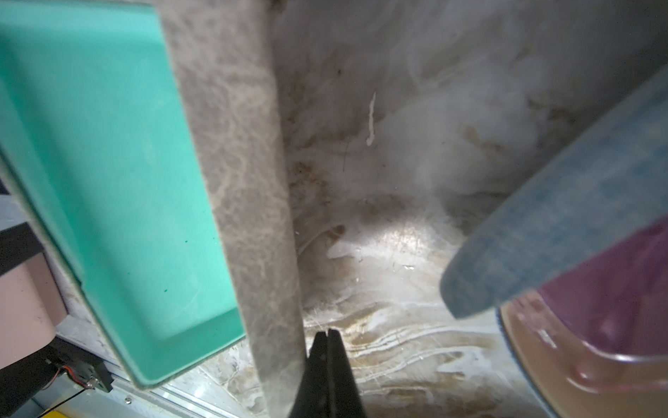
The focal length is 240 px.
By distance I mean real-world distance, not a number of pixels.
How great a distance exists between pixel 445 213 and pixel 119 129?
0.132m

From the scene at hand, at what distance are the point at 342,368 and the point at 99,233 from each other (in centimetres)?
10.7

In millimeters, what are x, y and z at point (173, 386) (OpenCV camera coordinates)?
(-185, 189, 268)

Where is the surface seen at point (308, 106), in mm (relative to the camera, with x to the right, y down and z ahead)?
(-10, -39, 96)

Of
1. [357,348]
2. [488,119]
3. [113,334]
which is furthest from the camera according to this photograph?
[357,348]

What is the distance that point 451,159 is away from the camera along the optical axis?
0.300ft

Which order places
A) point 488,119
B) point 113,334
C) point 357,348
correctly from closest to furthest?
point 488,119, point 113,334, point 357,348

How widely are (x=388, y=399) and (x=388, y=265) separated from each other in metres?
0.111

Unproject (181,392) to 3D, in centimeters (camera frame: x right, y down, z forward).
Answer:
(-17.6, 19.6, 26.9)

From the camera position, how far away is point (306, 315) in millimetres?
153

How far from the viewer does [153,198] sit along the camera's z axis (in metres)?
0.102

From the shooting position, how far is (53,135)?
78 millimetres

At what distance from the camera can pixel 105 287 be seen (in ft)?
0.325

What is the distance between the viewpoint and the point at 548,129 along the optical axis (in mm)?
80

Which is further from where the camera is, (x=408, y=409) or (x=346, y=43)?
(x=408, y=409)

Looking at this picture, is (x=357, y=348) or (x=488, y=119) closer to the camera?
(x=488, y=119)

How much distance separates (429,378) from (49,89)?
0.215 metres

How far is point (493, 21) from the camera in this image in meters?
0.072

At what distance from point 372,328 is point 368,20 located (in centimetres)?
14.0

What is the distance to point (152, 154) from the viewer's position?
9.6cm

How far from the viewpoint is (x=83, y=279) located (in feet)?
0.302

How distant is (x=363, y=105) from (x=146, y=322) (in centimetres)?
14.3

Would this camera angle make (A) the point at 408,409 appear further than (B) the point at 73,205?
Yes
